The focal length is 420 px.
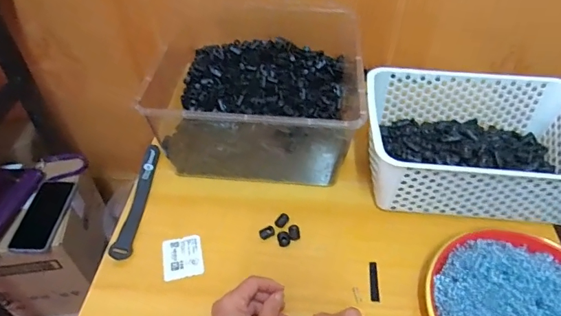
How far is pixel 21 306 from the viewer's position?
3.070 feet

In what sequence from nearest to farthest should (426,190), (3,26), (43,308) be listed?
(426,190), (3,26), (43,308)

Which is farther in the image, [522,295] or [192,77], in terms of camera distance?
[192,77]

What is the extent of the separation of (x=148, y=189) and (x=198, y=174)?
7.8cm

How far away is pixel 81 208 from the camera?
3.054 feet

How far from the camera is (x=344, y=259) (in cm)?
54.4

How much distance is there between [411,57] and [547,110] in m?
0.27

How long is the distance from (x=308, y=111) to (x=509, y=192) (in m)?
0.32

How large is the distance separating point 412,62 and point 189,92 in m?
0.45

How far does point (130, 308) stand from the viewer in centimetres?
50.8

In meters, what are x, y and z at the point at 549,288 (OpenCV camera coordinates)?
(0.312, 0.151, 0.483)

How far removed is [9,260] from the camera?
2.659 feet

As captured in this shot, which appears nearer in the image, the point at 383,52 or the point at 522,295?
the point at 522,295

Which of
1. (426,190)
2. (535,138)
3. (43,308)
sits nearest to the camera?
(426,190)

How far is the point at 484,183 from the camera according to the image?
51.8 centimetres

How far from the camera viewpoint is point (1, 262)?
80.2 cm

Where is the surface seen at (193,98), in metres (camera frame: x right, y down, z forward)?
(-0.141, -0.096, 0.676)

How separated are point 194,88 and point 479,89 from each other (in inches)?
17.74

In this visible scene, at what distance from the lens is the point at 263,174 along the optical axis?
26.02 inches

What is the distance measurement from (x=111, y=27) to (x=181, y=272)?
685 millimetres

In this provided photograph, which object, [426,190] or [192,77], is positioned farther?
[192,77]

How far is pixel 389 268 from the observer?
0.53 m

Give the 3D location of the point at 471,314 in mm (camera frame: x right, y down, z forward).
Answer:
(214, 176, 469)
